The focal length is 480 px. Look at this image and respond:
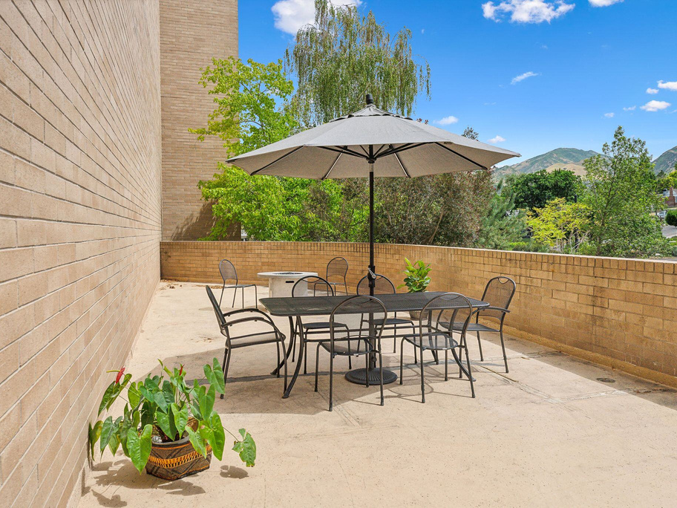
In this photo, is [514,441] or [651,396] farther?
[651,396]

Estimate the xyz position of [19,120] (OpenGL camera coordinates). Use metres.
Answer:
(-1.06, 0.44, -1.63)

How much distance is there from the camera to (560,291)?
18.7 ft

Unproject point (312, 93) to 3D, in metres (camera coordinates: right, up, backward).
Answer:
(-0.81, 4.97, -15.06)

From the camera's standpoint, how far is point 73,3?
8.32ft

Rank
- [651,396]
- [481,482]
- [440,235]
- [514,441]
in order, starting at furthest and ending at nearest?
[440,235]
[651,396]
[514,441]
[481,482]

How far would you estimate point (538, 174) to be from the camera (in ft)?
243

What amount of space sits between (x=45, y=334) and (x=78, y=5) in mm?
1841

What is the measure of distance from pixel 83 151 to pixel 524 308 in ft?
17.8

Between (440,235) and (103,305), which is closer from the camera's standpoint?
(103,305)

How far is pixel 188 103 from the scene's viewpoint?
16.1 m

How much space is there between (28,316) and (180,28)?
55.2 ft

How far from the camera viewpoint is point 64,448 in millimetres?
2189

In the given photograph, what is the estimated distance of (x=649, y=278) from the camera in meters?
4.61

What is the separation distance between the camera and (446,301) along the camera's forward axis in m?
4.32

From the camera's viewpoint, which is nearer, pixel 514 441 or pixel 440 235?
pixel 514 441

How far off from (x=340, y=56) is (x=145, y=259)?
9.25 meters

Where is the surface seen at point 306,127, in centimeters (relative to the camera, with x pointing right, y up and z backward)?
(-104, 410, -1570)

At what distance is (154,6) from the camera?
1011cm

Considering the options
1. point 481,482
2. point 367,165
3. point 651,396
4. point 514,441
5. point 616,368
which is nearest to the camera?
point 481,482

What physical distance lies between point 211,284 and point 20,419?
37.9ft

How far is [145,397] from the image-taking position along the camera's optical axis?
2686 mm

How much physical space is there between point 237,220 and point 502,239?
317 inches
